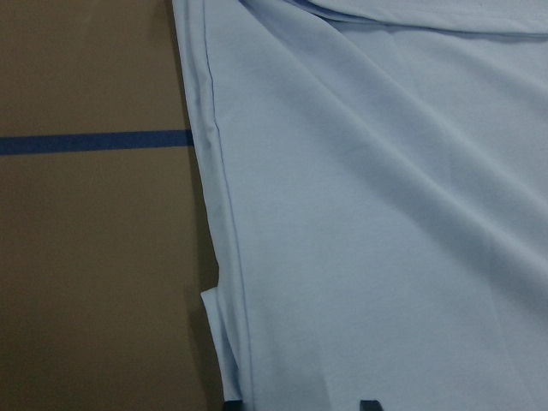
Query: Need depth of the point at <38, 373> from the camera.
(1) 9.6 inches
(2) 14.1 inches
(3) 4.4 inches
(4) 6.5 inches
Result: (4)
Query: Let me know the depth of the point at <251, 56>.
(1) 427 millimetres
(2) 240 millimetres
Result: (2)
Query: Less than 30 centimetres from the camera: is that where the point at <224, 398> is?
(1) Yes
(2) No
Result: (1)
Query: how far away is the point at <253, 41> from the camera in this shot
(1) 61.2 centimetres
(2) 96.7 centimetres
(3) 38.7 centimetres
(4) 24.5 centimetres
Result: (4)
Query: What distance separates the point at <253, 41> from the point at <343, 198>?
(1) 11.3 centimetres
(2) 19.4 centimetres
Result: (1)
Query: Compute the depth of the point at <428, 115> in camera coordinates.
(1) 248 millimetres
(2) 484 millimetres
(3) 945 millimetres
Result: (1)
